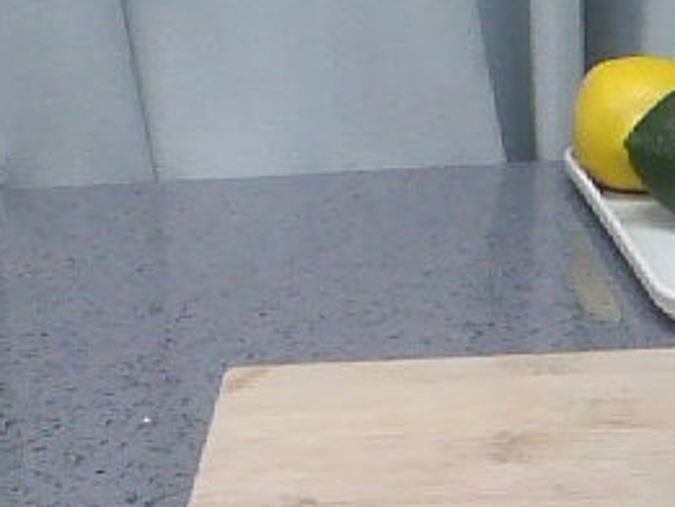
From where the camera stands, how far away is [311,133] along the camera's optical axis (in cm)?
69.7

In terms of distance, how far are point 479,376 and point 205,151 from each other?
363mm

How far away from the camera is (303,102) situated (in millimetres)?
691

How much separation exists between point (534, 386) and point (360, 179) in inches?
12.95

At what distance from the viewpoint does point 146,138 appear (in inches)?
27.39

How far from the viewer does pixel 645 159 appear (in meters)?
0.537

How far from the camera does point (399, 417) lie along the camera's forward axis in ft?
1.128

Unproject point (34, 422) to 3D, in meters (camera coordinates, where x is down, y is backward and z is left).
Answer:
(0.053, -0.396, 0.095)

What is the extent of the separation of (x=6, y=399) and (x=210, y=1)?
31.8 centimetres

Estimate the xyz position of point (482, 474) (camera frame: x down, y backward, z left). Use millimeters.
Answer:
(55, -310, -36)

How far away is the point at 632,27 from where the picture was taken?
0.709 metres

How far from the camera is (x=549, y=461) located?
0.315 m

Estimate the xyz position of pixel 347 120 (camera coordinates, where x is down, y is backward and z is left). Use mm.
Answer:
(-72, -694, -6)

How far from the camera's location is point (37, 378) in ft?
1.417

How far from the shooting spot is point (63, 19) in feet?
2.183
